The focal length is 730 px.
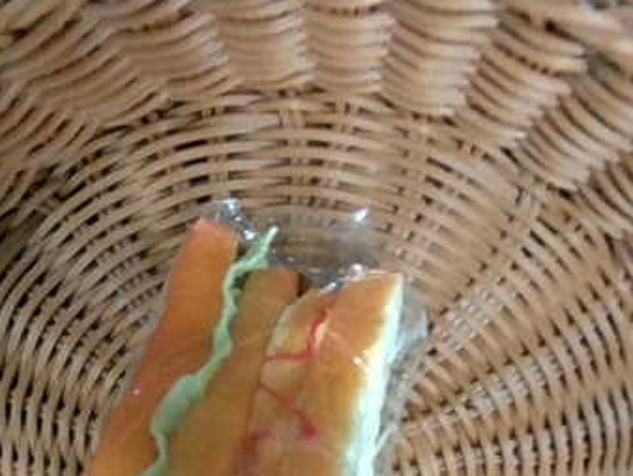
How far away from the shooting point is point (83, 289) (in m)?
0.196

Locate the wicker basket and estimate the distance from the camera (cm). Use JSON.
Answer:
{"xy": [575, 327], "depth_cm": 19.8}

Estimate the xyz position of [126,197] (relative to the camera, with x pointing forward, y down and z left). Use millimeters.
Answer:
(192, -10, 50)

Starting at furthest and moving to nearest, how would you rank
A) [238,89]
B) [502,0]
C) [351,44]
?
[238,89]
[351,44]
[502,0]

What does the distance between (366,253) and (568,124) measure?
5.8 cm

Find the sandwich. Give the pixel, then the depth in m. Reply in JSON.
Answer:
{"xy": [238, 475], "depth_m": 0.119}

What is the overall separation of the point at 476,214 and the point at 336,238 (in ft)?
0.122

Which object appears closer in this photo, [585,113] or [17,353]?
[585,113]

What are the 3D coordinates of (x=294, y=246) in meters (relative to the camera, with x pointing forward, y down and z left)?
(0.192, 0.003, 0.006)

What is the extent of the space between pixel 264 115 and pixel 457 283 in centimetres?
6.7

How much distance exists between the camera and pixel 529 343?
198mm

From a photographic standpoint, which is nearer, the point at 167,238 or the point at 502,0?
the point at 502,0

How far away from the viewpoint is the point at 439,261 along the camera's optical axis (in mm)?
194

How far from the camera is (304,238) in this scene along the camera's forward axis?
7.53 inches

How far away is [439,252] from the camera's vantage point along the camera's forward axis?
19.4 centimetres

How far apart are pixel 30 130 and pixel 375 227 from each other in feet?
0.291

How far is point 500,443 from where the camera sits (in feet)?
0.663

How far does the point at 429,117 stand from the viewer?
0.190 meters

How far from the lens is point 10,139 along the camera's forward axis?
0.173 meters
